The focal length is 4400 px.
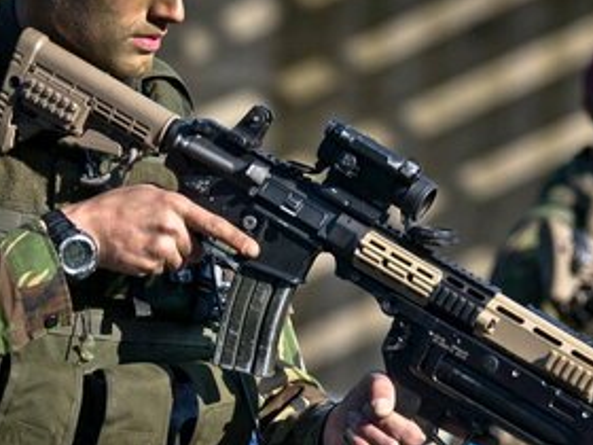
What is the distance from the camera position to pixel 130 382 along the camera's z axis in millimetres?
5649

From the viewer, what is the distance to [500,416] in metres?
5.91

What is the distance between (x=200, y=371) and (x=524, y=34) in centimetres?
987

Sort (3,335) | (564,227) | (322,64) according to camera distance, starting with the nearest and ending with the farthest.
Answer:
(3,335)
(564,227)
(322,64)

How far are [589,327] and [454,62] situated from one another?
7082mm

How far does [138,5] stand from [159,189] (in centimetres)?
35

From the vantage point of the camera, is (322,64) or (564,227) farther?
(322,64)

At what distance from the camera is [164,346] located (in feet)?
19.4

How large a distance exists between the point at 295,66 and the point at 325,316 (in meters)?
0.89

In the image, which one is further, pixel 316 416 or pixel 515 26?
pixel 515 26

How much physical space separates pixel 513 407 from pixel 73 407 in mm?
667

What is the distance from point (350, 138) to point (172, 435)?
0.47 meters

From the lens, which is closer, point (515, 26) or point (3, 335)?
point (3, 335)

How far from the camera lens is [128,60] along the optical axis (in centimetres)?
578

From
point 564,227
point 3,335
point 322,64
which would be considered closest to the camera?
point 3,335

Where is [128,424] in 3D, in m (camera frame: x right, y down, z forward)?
(-0.21, 0.26, 5.61)

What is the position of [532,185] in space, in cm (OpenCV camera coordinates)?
(85, -13, 1587)

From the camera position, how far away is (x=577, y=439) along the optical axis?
5.88 meters

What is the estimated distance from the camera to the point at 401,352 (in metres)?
5.93

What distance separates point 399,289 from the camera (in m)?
5.89

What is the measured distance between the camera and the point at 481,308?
587 cm

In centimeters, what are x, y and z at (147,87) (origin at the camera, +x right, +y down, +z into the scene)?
(-21, -19, 608)

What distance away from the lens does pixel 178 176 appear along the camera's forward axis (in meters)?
5.84
